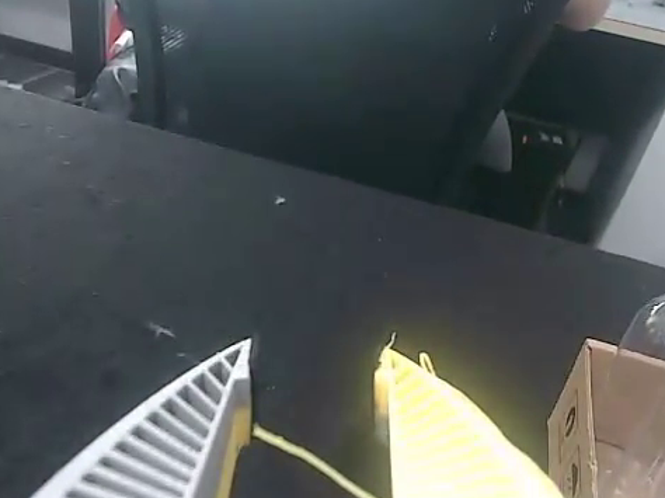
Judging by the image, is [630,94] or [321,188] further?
[630,94]

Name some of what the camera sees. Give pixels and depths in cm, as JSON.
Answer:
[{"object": "box", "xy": [581, 420], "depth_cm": 25.8}, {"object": "black chair", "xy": [354, 34], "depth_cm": 71.2}]

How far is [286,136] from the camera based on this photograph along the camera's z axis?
825mm

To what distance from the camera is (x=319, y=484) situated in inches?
10.25

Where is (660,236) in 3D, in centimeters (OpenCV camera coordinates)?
(86.9, -3.4, 171.5)

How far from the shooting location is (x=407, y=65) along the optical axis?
0.726 meters

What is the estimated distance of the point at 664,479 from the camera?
235 mm

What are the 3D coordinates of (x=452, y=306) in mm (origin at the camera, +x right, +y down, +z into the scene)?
(70, 34, 377)

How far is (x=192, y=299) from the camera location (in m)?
0.346

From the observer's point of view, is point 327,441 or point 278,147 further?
point 278,147

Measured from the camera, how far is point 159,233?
1.287ft

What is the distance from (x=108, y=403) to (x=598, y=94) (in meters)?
1.510

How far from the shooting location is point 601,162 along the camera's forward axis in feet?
5.297

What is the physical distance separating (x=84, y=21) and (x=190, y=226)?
4.448 feet

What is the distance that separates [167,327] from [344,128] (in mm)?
514

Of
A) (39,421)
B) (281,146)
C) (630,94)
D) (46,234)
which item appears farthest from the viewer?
(630,94)

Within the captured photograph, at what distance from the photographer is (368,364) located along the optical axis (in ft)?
1.062

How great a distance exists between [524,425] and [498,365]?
1.56 inches
